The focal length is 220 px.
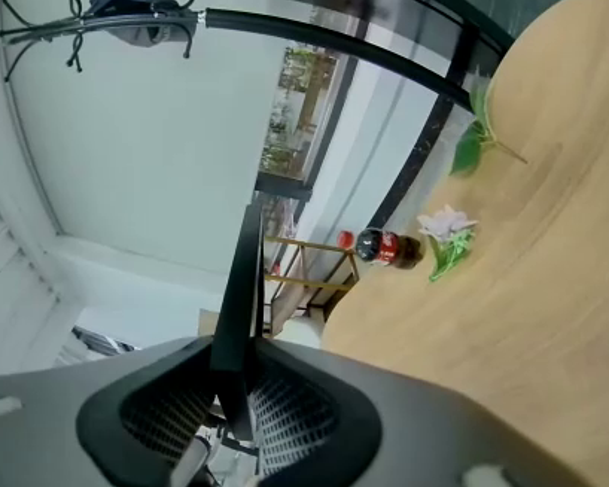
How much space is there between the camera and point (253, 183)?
126.9cm

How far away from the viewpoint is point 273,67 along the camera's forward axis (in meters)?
0.851

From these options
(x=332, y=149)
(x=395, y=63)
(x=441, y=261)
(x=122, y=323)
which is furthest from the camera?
(x=122, y=323)

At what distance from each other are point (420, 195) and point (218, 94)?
108.2 centimetres

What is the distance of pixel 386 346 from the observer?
17.86 inches

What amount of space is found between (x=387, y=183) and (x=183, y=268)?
5.396 ft

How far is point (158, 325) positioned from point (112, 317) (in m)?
0.761

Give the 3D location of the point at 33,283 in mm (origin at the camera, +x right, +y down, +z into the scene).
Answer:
(-2790, 514, 1256)

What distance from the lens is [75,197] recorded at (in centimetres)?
113.2

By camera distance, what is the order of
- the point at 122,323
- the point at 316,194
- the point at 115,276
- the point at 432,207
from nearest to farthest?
the point at 432,207
the point at 316,194
the point at 115,276
the point at 122,323

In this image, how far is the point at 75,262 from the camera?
138.0cm

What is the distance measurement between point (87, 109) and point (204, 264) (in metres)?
1.440

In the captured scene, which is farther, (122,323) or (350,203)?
(122,323)

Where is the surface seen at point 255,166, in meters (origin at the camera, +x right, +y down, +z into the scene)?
(-0.260, -0.435, 1.188)

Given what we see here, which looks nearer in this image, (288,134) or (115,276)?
(288,134)

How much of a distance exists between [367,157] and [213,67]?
81.8 centimetres

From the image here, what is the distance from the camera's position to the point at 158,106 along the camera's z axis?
2.833 ft

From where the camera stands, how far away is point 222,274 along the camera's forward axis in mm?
1835

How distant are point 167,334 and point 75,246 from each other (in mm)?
1559

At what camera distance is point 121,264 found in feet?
4.933

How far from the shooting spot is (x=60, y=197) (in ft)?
3.615

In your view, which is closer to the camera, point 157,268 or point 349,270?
point 349,270

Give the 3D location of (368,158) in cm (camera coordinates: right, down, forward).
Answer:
(30.5, -38.0, 101.7)
